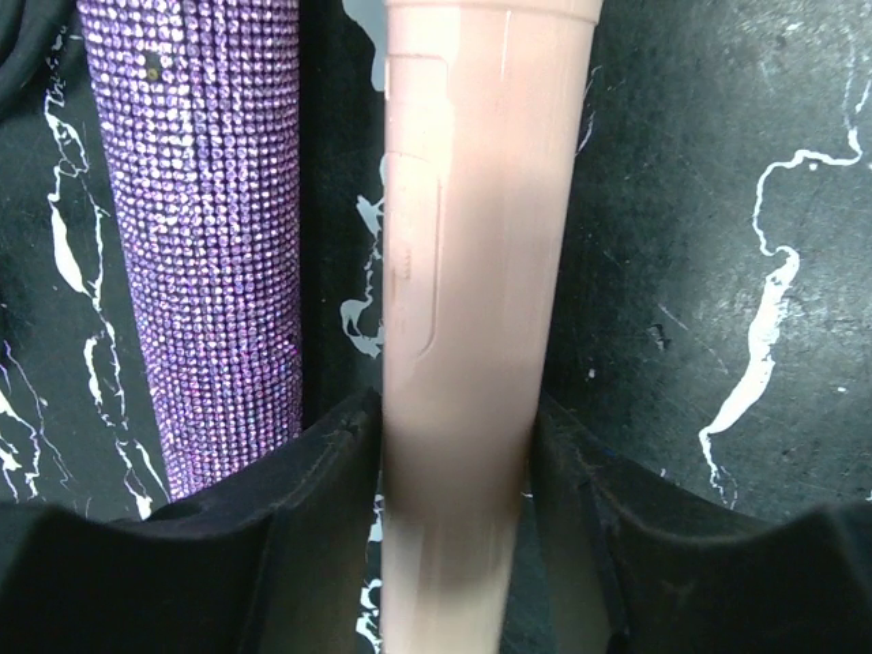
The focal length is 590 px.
teleop check: sideways distance from claw to the purple microphone?
Answer:
Left 4.6 cm.
Given the gripper's current pointing direction, how far ahead of the fingertips is the purple microphone?
Answer:
2.3 cm.
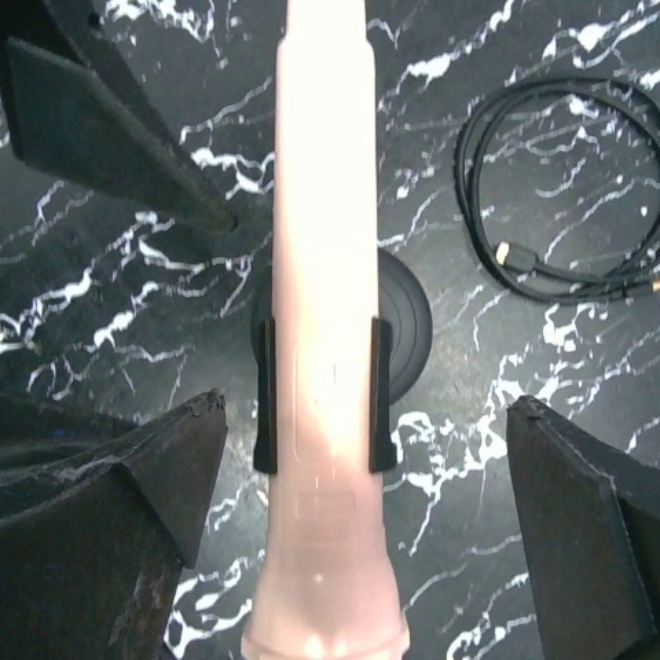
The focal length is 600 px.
teleop check: sideways distance from claw to the cream microphone?
Answer:
Left 1.0 cm.
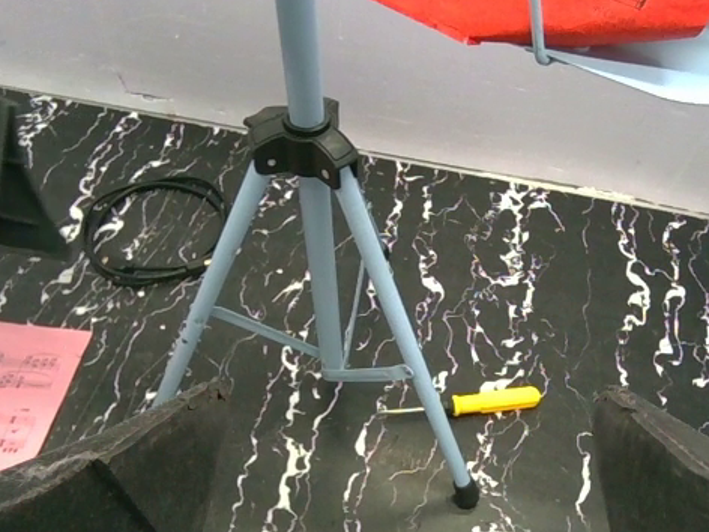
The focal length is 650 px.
teleop check: sideways distance from claw to the music stand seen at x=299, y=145?
Answer:
Left 6.5 cm.
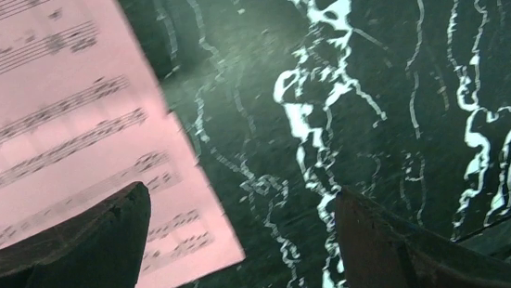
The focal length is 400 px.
teleop check: sideways distance from claw to the pink page?
Answer:
Left 11.6 cm.
